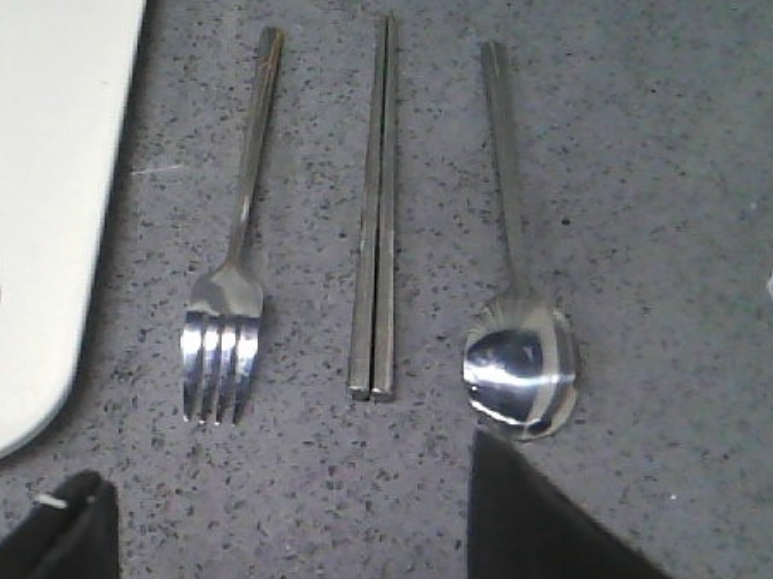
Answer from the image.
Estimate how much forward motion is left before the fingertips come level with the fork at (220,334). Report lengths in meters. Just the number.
0.151
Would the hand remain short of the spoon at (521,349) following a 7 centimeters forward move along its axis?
yes
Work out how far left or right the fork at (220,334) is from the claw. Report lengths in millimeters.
left 24
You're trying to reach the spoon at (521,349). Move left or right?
right
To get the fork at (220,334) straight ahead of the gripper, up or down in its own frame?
down
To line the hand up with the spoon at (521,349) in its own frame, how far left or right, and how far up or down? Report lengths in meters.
right 0.073, down 0.041
